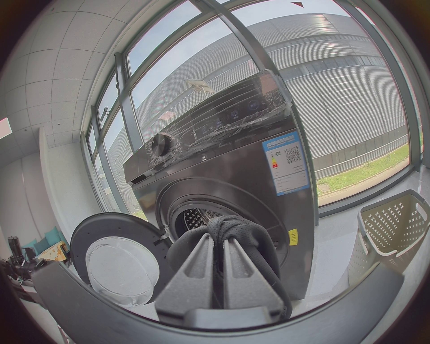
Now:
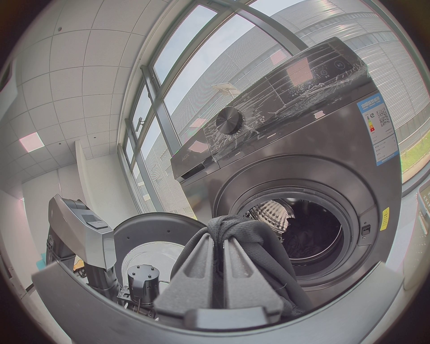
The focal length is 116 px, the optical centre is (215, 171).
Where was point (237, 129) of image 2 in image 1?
[165, 153]
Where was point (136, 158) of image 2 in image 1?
[99, 149]
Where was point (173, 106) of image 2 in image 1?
[141, 99]
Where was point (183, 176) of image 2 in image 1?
[132, 181]
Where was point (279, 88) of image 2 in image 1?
[195, 124]
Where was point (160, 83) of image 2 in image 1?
[131, 74]
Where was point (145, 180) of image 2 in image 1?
[106, 173]
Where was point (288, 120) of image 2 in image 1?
[199, 152]
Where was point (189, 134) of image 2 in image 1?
[152, 130]
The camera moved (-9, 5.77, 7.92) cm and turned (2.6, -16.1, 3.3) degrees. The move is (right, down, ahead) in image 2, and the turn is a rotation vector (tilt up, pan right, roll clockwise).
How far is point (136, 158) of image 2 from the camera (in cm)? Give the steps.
Same point in image 1: (99, 149)
Lens distortion: too large to triangulate
Estimated depth ~ 231.8 cm
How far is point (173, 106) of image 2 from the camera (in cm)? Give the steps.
Same point in image 1: (141, 99)
Lens distortion: too large to triangulate
Estimated depth ~ 136.6 cm
